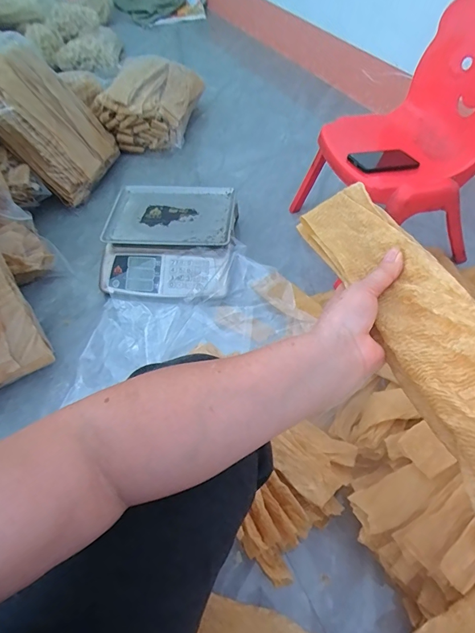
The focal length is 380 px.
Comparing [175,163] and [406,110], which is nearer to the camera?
[406,110]

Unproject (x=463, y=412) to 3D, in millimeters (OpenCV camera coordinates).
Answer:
(161, 69, 269)

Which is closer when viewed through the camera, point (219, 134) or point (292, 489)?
point (292, 489)

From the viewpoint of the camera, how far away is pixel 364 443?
0.688 meters

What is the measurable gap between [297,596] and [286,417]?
0.496 metres

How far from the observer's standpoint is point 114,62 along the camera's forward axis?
1.820 m

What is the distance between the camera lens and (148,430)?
271 mm

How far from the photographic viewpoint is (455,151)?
35.05 inches

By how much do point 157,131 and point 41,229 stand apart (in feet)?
1.751

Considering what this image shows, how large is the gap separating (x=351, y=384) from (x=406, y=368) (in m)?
0.047

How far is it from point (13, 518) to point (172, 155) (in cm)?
138.2

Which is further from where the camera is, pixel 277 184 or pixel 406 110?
pixel 277 184

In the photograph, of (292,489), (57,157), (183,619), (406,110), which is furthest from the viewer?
(57,157)

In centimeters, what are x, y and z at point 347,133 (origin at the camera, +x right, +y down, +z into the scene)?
(27.9, -46.5, 95.9)

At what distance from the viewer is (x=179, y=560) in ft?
1.083

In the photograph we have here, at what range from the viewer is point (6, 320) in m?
0.830

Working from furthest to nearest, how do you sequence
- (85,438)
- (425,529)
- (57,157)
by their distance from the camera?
(57,157) > (425,529) > (85,438)

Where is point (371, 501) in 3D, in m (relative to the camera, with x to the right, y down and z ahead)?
(0.216, 0.298, 0.607)

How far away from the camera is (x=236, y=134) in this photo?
146.1 centimetres

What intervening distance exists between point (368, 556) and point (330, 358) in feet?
1.699

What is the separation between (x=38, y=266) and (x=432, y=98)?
3.575 feet

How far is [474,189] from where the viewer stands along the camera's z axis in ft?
4.043

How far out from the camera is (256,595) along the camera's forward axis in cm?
61.6
